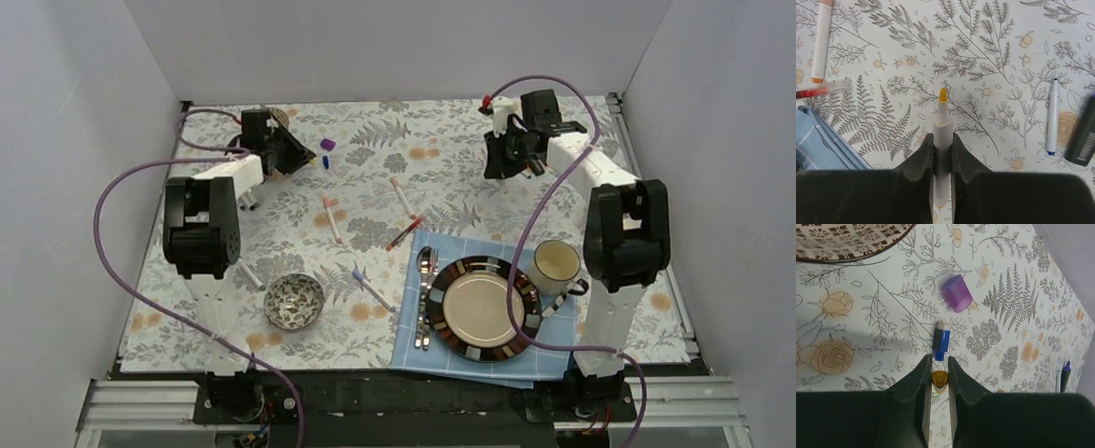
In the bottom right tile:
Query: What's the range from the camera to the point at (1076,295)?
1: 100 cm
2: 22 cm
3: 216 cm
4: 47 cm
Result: 4
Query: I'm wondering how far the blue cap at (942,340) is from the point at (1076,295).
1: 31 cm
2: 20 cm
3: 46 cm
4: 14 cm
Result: 3
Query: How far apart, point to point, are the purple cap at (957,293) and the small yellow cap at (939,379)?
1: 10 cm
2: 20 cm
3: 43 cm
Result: 1
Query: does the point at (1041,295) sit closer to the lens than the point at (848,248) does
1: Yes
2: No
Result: 2
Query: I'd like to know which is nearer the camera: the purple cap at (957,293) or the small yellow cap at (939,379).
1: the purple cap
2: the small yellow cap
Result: 2
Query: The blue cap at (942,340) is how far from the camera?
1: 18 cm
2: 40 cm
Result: 1
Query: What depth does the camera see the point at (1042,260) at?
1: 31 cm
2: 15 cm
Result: 1
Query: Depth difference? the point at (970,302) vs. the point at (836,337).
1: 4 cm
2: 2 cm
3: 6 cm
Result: 3
